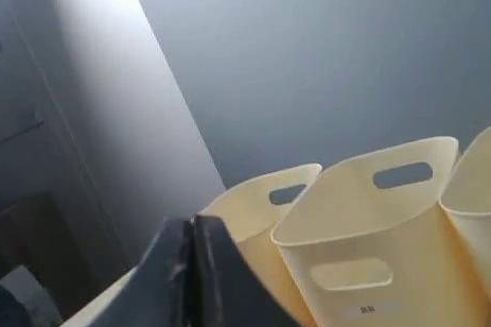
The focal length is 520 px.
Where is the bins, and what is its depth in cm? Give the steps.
Pixel: (367, 242)
Opposite edges: (293, 278), (462, 247)
Size in the image = sqrt((462 - 293)^2 + (278 - 247)^2) = 172 px
Physical size ≈ 16.2 cm
Depth = focal length * physical size / size in the image = 520 * 16.2 / 172 = 49.0 cm
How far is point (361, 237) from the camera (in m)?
0.47
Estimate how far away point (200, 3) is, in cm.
124.4
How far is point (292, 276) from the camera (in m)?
0.59
